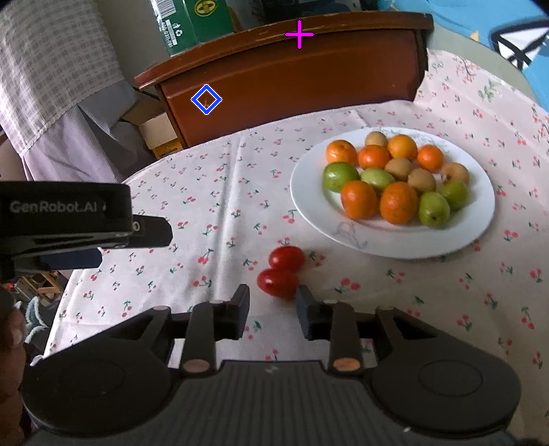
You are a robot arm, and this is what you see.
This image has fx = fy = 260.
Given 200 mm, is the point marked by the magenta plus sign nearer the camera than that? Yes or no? no
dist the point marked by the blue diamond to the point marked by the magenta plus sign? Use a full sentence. In the real scene, the point marked by the blue diamond and the point marked by the magenta plus sign are separated by 178 mm, point to point.
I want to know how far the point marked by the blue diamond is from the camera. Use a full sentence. In this image, the depth of the point marked by the blue diamond is roughly 361 mm.
